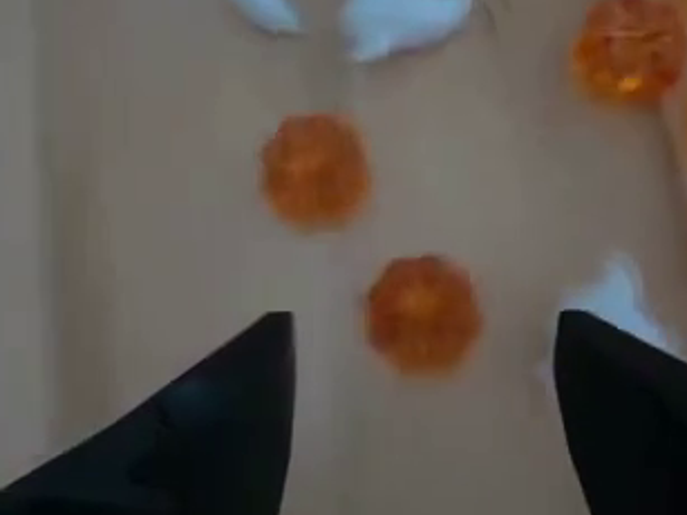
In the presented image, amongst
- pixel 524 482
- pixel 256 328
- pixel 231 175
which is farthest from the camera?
pixel 231 175

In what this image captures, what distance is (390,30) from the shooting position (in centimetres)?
15.6

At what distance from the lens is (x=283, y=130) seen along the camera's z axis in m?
0.157

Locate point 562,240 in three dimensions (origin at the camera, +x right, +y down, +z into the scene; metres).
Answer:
(0.046, -0.004, 0.151)

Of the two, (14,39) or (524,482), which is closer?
(524,482)

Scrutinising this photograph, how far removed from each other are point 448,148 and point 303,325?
4.9cm

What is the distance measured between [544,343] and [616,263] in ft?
0.073

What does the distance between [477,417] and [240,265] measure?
0.058 metres

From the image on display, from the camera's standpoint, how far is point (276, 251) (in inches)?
6.18

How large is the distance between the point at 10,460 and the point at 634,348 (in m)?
0.126

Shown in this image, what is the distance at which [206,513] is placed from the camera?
6.6cm

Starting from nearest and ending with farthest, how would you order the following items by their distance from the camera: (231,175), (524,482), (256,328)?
(256,328)
(524,482)
(231,175)

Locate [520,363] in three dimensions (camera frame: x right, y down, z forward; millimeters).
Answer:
(35, 21, 146)

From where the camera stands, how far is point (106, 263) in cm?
16.1

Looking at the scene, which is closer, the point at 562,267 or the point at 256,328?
the point at 256,328

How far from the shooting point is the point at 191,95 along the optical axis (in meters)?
0.168

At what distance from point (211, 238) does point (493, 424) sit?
0.070 meters

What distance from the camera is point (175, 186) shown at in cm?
16.3

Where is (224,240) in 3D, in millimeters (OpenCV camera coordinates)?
(-26, -4, 159)

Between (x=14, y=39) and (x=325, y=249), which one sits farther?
(x=14, y=39)

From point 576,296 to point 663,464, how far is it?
7.4 cm

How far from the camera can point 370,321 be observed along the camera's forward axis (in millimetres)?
151

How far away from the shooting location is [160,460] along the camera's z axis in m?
0.065
